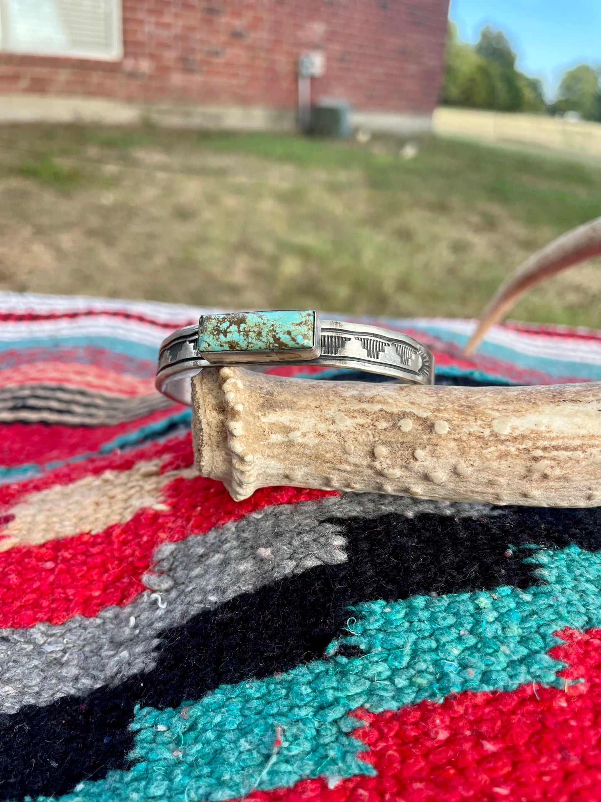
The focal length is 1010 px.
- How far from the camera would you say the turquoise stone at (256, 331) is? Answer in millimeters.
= 222
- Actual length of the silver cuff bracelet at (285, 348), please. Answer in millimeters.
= 60
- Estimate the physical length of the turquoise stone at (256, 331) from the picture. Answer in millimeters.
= 25
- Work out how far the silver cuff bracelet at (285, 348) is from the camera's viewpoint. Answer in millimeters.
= 220
